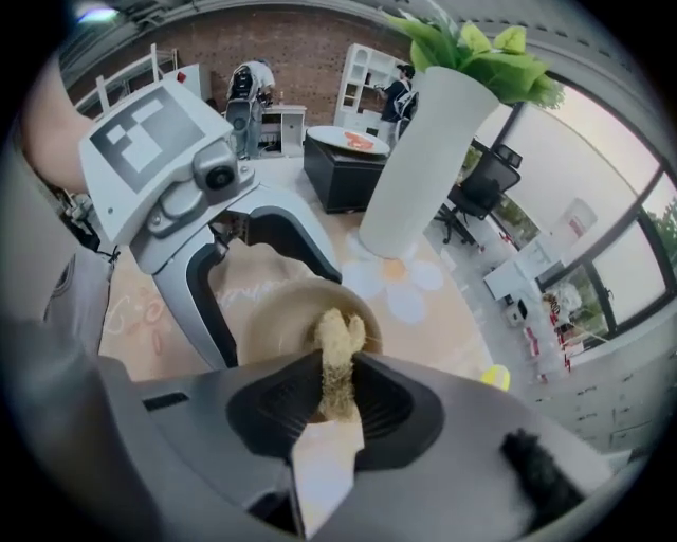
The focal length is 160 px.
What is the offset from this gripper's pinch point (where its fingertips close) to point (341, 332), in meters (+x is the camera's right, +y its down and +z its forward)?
(0.007, -0.009, 0.005)

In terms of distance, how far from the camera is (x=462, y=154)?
11.5 centimetres

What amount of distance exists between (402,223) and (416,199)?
0.038 meters

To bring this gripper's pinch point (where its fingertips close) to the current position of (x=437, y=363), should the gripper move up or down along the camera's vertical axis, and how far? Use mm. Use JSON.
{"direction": "down", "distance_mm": 70}

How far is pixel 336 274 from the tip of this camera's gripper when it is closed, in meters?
0.064

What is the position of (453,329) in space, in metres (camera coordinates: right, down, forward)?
(0.173, 0.089, 0.209)

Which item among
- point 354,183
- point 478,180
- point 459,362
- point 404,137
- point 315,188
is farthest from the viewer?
point 478,180

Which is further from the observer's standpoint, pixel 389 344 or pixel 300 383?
pixel 389 344

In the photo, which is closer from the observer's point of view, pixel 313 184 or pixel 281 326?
pixel 281 326

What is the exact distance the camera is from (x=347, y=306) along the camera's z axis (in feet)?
0.511

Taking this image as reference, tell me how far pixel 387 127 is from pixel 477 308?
319.3 cm

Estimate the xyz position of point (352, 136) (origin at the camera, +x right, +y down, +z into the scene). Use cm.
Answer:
(2.3, -27.7, 26.5)

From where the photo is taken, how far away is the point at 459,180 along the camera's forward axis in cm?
175.9

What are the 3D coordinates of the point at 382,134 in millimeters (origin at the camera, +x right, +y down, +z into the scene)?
(750, -2530, 2342)

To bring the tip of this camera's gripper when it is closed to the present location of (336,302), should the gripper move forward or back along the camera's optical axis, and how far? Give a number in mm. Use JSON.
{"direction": "forward", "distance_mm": 51}

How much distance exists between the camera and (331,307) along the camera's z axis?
16.2 centimetres

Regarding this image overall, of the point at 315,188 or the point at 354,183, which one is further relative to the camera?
the point at 315,188

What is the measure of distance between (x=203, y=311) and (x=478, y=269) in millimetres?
2342

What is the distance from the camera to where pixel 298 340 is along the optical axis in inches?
6.39

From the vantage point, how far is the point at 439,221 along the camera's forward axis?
191.7cm

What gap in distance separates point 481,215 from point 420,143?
196.4cm

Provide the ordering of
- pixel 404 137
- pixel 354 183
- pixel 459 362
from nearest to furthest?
pixel 404 137 < pixel 459 362 < pixel 354 183

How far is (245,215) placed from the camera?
0.108m

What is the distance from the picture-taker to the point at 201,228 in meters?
0.087

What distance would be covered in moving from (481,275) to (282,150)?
133.29 inches

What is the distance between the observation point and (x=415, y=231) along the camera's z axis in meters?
0.203

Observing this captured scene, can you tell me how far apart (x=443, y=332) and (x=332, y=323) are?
0.186m
